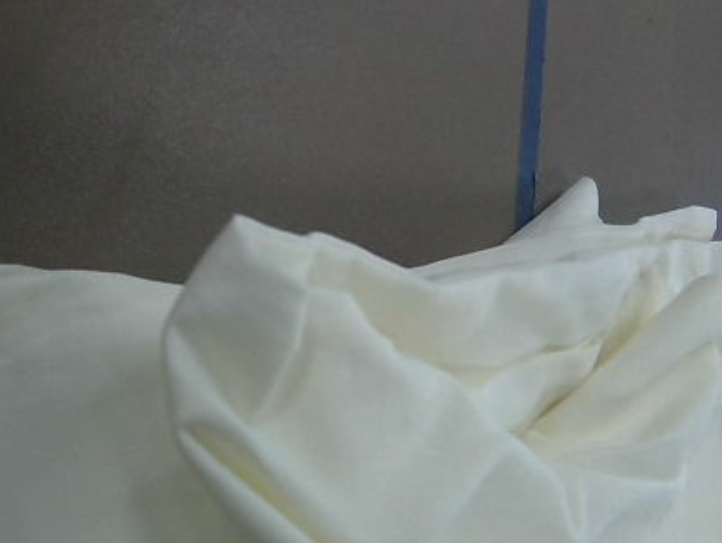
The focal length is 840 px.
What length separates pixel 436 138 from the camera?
0.268 m

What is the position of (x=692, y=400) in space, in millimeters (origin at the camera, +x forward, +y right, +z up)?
(271, 107, -42)

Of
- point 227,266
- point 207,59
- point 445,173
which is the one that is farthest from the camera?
point 445,173

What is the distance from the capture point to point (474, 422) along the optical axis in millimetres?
183

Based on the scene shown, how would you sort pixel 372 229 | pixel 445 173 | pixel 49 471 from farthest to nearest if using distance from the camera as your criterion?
1. pixel 445 173
2. pixel 372 229
3. pixel 49 471

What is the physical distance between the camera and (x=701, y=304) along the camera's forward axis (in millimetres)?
286

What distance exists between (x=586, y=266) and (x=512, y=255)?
23 millimetres

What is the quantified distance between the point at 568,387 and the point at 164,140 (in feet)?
0.468

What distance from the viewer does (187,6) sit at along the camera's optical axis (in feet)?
0.707

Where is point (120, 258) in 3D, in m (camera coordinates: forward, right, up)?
(0.195, -0.055, 0.003)

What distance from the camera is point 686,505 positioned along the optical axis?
12.83 inches

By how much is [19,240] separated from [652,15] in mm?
288

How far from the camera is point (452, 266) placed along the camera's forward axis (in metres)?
0.255

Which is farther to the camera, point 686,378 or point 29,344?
point 686,378

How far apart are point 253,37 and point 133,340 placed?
0.091 m

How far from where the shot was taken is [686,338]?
0.280m

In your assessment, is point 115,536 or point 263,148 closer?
point 115,536

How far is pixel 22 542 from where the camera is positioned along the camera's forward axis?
0.547 feet

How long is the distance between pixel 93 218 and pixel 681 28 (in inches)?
11.52

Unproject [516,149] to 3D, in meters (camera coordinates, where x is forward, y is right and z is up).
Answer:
(0.294, 0.054, 0.042)

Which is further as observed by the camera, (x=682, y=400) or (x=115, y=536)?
(x=682, y=400)

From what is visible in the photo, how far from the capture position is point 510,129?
293mm

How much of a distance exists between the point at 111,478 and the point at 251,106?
10.2 cm
